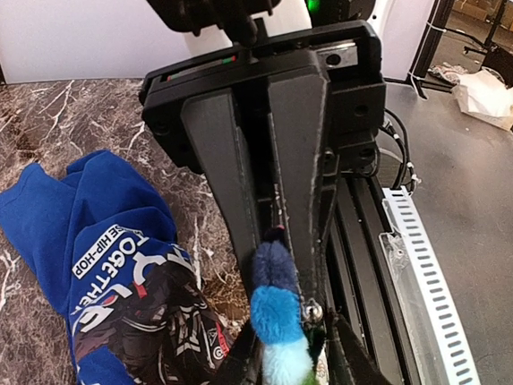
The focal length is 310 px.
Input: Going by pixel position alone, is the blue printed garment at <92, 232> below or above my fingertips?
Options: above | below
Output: above
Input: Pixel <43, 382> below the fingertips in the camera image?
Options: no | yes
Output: yes
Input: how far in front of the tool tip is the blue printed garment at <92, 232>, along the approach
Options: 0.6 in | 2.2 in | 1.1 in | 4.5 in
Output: 4.5 in
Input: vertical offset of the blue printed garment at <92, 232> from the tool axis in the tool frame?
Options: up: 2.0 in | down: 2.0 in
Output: down: 2.0 in
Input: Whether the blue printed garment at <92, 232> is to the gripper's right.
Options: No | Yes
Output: No
